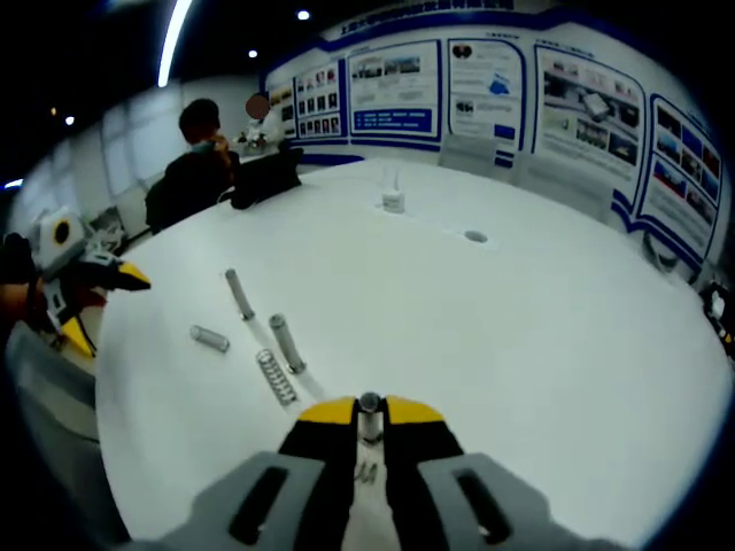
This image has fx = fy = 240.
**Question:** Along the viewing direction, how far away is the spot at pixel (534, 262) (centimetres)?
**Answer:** 31.3 cm

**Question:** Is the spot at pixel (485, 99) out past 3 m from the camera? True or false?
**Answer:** false

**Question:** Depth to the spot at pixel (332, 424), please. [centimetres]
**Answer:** 7.6 cm

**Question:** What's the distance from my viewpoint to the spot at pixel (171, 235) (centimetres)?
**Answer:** 45.4 cm

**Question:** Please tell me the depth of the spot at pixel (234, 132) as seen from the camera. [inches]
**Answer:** 126.0 in

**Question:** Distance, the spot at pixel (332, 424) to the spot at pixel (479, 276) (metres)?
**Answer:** 0.265 m

